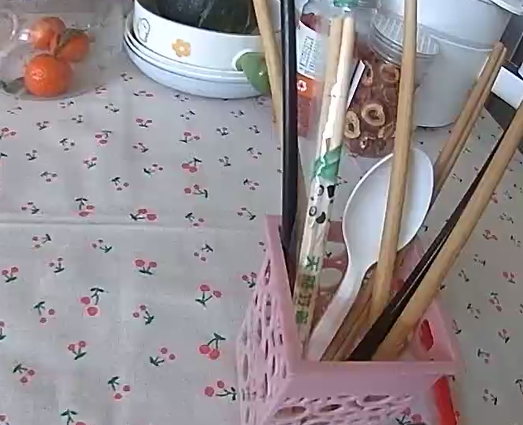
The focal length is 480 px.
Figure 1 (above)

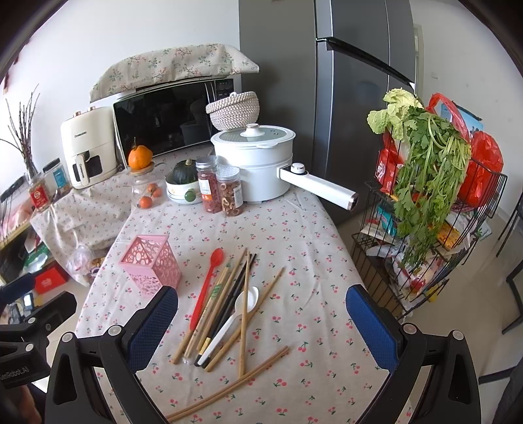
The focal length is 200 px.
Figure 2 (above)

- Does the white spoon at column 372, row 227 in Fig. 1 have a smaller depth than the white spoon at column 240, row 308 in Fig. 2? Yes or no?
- Yes
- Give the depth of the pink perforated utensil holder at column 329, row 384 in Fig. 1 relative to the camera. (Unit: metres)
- 0.171 m
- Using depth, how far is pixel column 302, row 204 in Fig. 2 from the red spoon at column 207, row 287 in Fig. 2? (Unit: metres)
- 0.348 m
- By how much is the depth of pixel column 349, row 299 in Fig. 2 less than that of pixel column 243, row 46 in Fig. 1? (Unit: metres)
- 0.289 m
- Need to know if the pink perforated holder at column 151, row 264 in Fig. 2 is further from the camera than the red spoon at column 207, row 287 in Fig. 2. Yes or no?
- No
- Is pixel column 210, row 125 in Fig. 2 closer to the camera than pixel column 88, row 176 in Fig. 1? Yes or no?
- No
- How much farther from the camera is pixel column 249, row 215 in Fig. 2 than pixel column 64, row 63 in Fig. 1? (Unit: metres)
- 0.134 m
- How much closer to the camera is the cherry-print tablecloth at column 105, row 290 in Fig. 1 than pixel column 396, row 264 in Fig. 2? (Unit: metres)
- 0.141 m
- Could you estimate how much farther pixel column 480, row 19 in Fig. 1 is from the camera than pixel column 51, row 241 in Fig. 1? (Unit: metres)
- 0.100 m
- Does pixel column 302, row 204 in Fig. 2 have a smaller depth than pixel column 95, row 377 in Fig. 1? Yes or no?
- No
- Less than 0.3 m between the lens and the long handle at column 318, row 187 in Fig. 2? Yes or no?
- No
